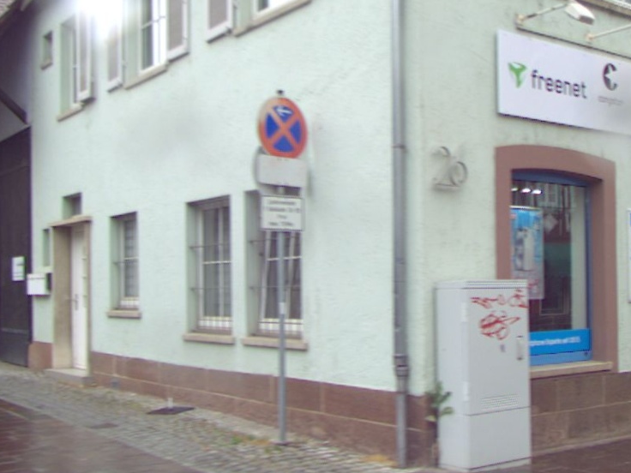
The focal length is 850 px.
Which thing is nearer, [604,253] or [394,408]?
[394,408]

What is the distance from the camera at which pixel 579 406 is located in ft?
26.1

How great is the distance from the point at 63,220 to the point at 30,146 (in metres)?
2.16

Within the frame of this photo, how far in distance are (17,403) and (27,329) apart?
4.37 m

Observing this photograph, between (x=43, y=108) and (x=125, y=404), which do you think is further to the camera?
(x=43, y=108)

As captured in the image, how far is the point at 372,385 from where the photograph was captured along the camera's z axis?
7333 mm

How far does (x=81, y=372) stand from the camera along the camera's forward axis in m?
12.3

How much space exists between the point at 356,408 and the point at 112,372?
5.13 m

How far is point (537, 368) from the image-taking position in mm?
7594

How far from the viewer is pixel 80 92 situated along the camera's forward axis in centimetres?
1225

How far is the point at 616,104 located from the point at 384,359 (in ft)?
11.4

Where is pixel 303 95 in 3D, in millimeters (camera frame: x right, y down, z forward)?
(-117, -1288, 8184)

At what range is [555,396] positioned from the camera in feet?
25.5

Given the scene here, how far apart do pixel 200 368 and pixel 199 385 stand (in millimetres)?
189

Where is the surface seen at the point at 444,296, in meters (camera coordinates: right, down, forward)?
(1.03, 0.47, 6.81)

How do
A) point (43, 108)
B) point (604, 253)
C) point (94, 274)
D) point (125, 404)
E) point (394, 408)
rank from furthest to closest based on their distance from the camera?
point (43, 108) → point (94, 274) → point (125, 404) → point (604, 253) → point (394, 408)

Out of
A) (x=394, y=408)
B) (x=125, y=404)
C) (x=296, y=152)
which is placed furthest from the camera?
(x=125, y=404)

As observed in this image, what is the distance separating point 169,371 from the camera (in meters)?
10.2

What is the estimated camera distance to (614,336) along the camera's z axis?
8345 mm

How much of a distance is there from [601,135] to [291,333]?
11.5 ft

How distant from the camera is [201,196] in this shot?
9698mm

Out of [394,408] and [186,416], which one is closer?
[394,408]

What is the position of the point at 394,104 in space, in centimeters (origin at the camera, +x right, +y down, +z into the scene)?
(65, -105, 713)
